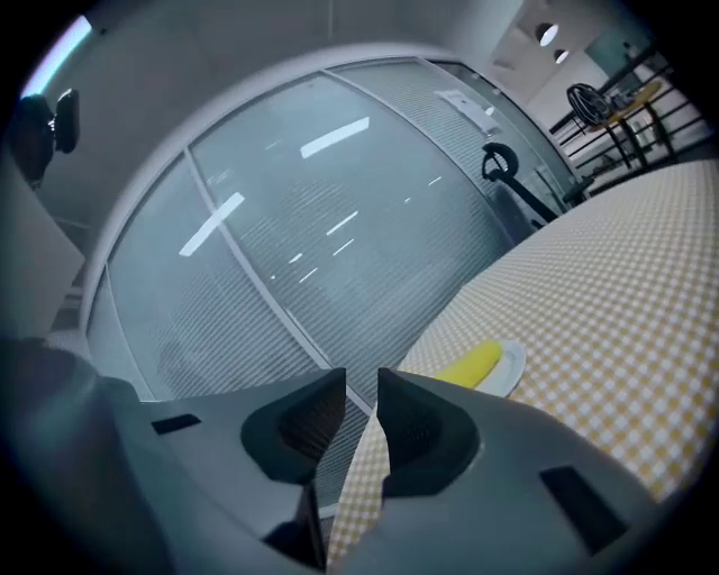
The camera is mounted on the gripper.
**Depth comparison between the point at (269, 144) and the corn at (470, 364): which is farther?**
The point at (269, 144)

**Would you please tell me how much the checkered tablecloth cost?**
I can't tell from the photo

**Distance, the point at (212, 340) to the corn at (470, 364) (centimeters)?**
89.5 cm

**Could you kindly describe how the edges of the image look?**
Dark, with curved fisheye distortion

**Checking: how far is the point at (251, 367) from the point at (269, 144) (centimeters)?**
105.3 cm

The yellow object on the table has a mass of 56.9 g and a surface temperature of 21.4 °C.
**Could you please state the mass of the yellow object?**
56.9 g

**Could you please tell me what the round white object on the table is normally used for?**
Serving or holding food

